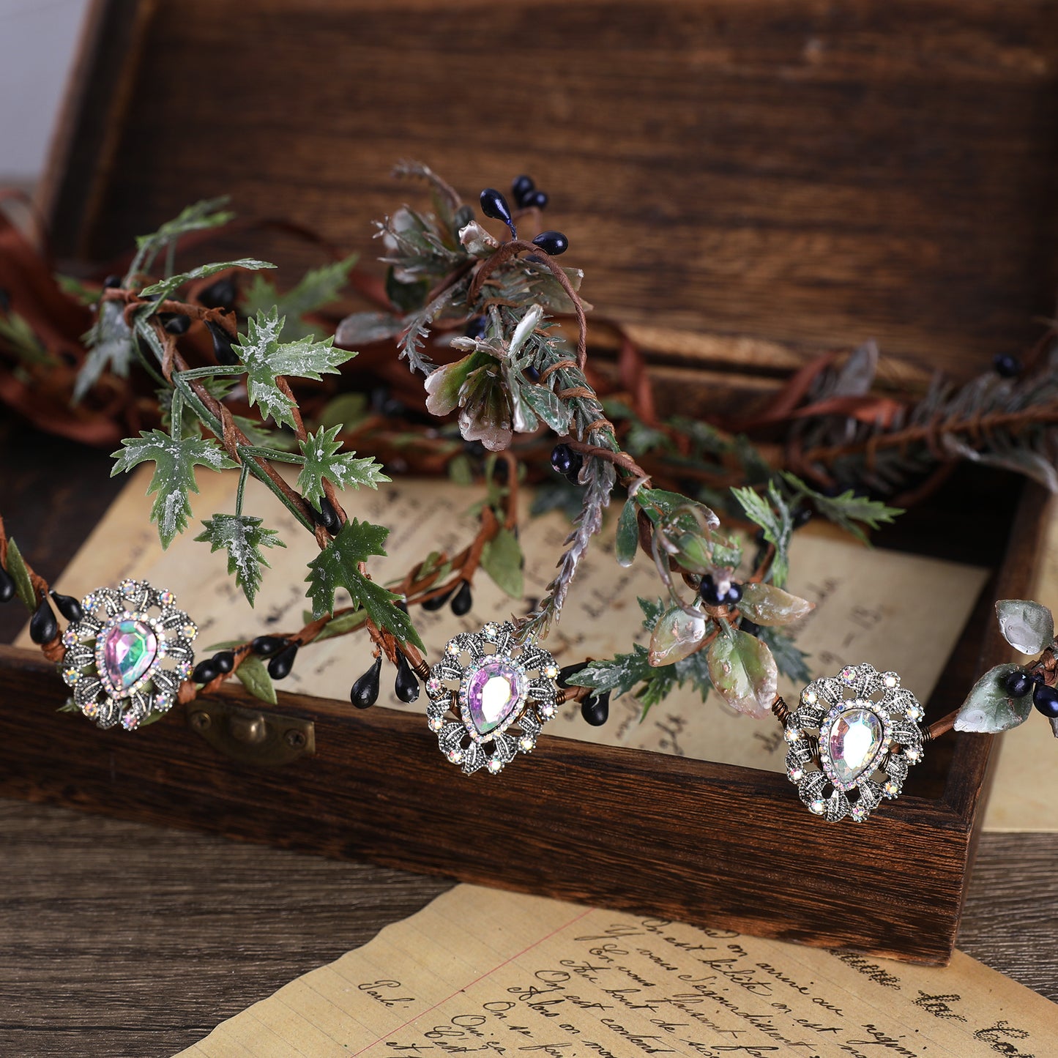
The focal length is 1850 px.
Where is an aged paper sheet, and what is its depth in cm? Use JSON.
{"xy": [589, 613], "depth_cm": 45.6}
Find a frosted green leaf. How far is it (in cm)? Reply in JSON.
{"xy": [198, 274], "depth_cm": 35.4}
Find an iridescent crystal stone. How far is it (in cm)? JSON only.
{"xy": [128, 653], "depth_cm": 36.4}
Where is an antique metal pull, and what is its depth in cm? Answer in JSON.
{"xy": [251, 732], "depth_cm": 37.8}
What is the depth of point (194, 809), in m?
0.41
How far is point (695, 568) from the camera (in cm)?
32.7
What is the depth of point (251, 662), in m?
0.37
